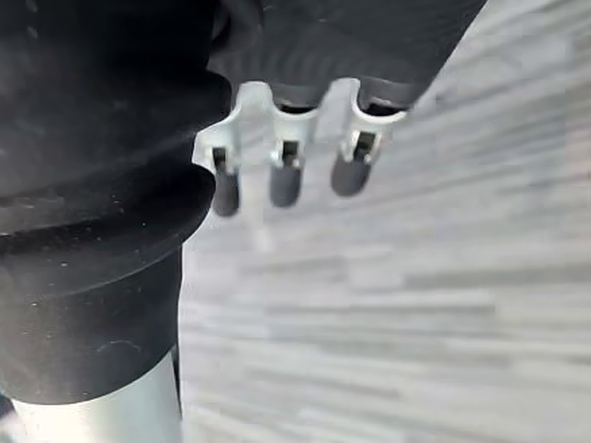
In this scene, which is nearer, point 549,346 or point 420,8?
point 420,8

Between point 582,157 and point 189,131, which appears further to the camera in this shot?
point 582,157

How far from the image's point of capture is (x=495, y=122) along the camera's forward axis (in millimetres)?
528

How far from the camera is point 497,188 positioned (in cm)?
55.6

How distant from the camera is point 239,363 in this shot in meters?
1.06

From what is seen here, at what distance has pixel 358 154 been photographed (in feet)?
0.59

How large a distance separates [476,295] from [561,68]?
12.42 inches

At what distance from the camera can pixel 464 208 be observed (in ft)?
1.94

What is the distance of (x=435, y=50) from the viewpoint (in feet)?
0.33

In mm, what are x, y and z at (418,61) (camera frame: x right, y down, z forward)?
(29, -37, 102)

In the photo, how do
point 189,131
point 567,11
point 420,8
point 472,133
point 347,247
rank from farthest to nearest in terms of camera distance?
point 347,247
point 472,133
point 567,11
point 420,8
point 189,131

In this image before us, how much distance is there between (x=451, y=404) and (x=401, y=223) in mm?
348

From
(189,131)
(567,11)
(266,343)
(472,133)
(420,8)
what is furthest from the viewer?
(266,343)

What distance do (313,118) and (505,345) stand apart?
23.65 inches

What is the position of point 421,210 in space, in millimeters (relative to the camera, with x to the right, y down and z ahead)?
(186, -16, 629)

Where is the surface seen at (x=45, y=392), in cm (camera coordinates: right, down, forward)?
(-4.2, 2.9, 6.3)

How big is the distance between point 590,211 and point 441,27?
517 mm

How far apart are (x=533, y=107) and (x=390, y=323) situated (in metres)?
0.41

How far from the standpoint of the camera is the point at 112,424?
6.9cm

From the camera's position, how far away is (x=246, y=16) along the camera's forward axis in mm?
68

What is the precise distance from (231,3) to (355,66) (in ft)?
0.15

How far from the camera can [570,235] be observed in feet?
1.73

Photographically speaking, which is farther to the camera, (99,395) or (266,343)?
(266,343)
